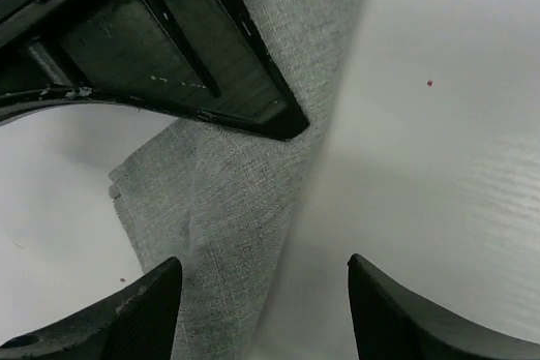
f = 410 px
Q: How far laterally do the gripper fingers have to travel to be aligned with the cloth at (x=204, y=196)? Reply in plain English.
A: I need to move sideways to line up with the cloth at (x=204, y=196), and the move is 2.6 centimetres to the left.
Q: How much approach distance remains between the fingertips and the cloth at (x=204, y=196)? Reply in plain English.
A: Measured along the approach axis, the fingertips are short of the cloth at (x=204, y=196) by 4.0 centimetres.
